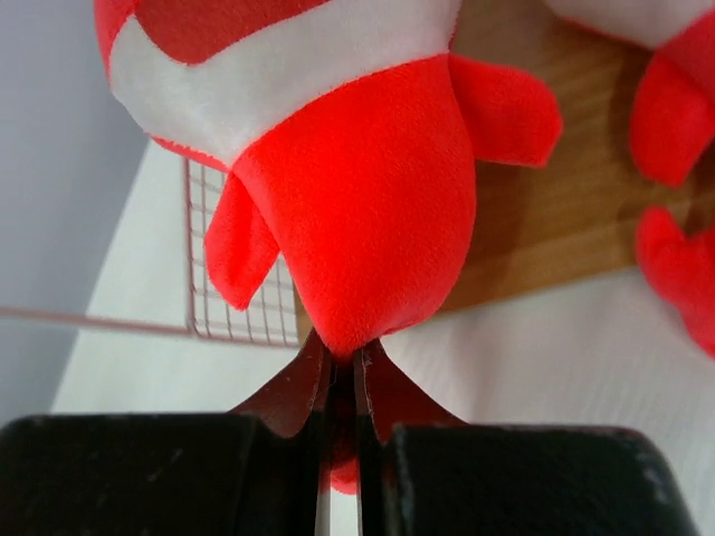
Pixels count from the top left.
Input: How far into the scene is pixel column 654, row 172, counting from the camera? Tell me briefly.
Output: The camera is 15.2 centimeters from pixel column 654, row 172.
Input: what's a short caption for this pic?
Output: gripper holding a red and white plush toy
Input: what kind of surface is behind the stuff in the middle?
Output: there's a brown wood-look surface next to a plain white one.
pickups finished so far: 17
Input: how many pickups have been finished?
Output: 17 pickups
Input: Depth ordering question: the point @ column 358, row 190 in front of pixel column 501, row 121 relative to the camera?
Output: Yes.
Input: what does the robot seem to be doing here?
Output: picking up or moving a soft toy
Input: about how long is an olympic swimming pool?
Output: 50 meters
